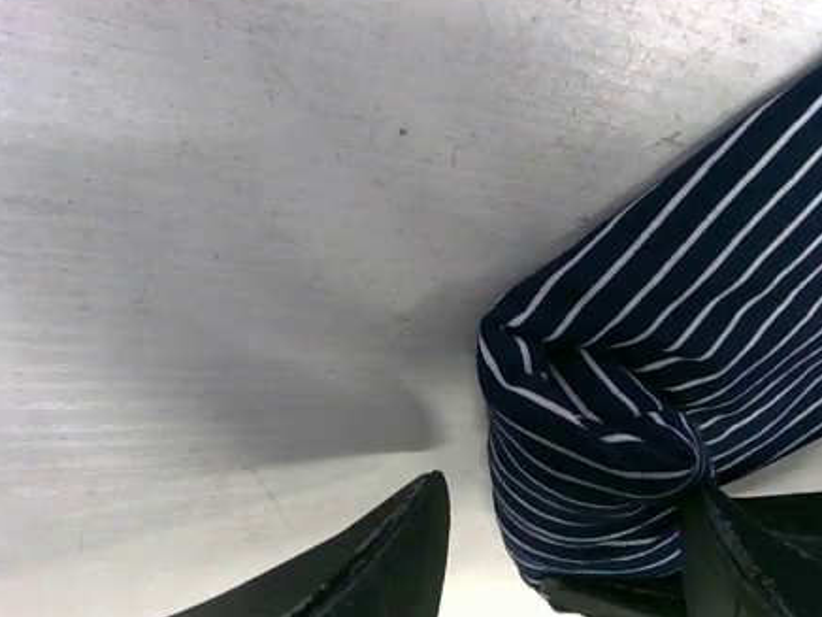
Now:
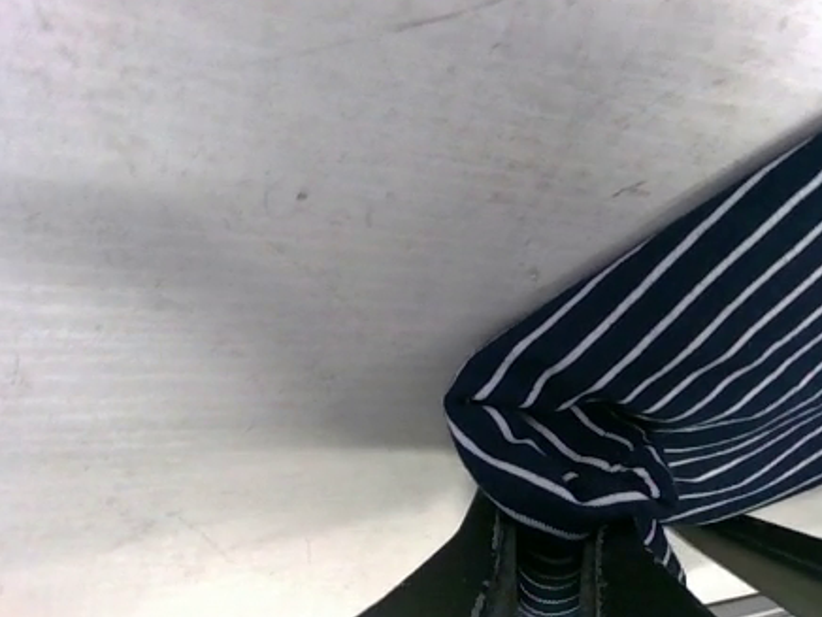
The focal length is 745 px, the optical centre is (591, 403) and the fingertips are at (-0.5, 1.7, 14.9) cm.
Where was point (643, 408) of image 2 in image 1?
[667, 343]
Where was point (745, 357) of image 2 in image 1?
[757, 284]
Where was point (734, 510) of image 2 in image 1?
[757, 466]
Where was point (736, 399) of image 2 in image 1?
[751, 332]
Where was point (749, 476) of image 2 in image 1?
[766, 425]
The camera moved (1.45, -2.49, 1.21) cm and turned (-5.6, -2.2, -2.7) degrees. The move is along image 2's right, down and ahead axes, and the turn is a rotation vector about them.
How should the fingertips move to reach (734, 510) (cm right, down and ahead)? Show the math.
Same point in image 1: (757, 466)
Lens distortion: small
Corrected for the turn = (757, 466) rotated by (5.6, 2.2, 2.7) degrees = (785, 402)
Parallax in y = 402 - 510 = -108 px
Pixels from centre = 402 - 403 = -1 px
Depth = (focal length * move down - pixels from centre * move ahead) / parallax = (745 * (-2.49) - (-1) * 1.21) / (-108) = (-1855.05 - (-1.21)) / (-108) = -1853.84 / (-108) = 17.2 cm
Right of the camera = (x - centre x) * depth / focal length = (734 - 591) * 17.2 / 745 = 3.3 cm
Down from the camera = (y - centre y) * depth / focal length = (510 - 403) * 17.2 / 745 = 2.5 cm
From the fingertips = (right, down, depth) - fingertips = (3.3, 2.5, 17.2) - (-0.5, 1.7, 14.9) = (3.8, 0.8, 2.3) cm
Would closing now pinch that exact spot? no
